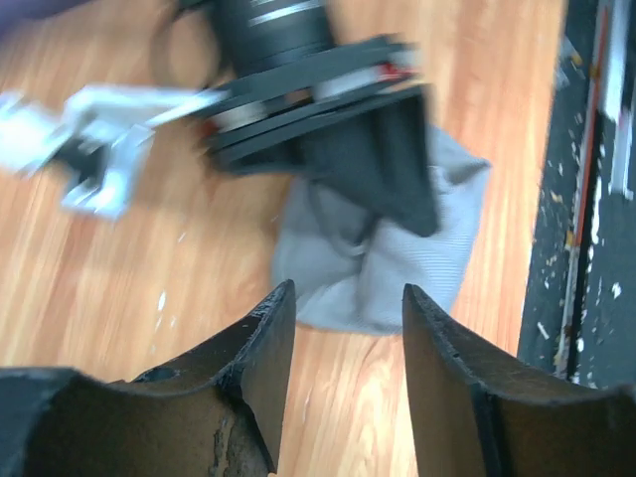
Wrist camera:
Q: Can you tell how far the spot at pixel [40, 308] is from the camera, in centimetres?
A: 25.0 cm
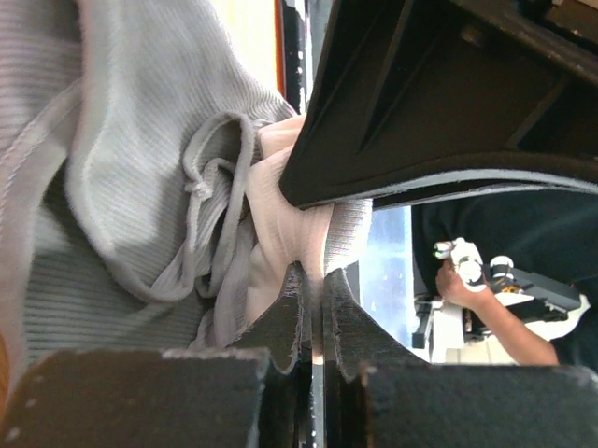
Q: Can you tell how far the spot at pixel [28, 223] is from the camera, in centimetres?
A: 8.6 cm
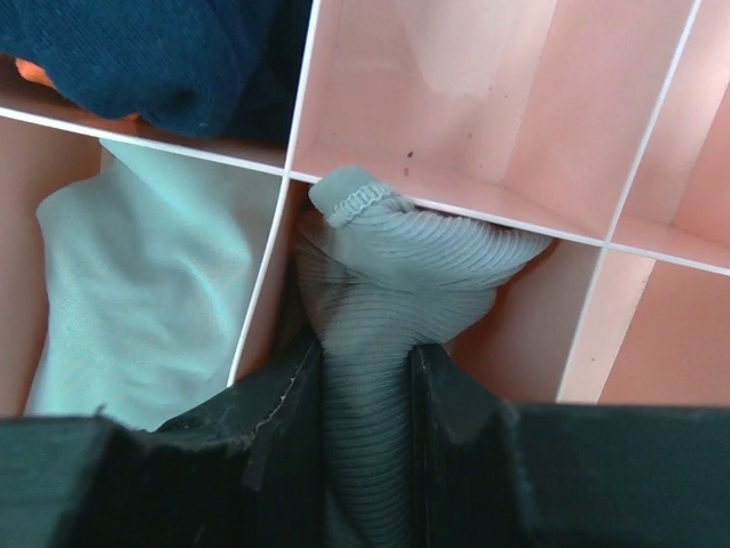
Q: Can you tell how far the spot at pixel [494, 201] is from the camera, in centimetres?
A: 12.6 cm
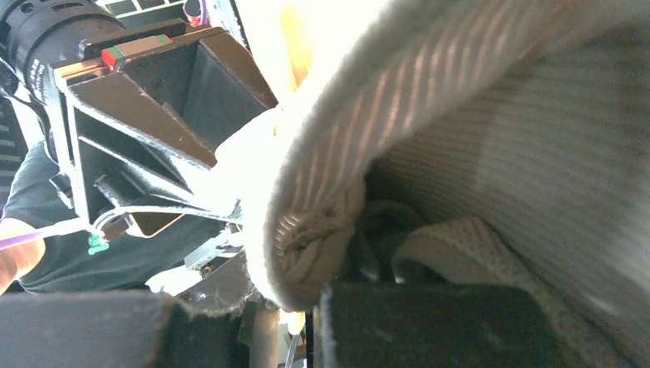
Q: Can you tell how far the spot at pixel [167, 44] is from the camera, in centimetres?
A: 15.1 cm
